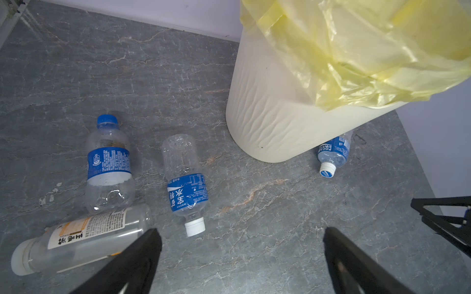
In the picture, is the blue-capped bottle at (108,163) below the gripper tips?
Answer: No.
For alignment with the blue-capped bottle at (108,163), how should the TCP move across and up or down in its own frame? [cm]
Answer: The sideways and vertical offset from the gripper's axis to the blue-capped bottle at (108,163) is 20.0 cm to the left and 5.1 cm down.
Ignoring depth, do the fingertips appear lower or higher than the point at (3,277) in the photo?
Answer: The fingertips are higher in the photo.
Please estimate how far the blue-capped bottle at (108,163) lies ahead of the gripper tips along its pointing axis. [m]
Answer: I'd say 0.158 m.
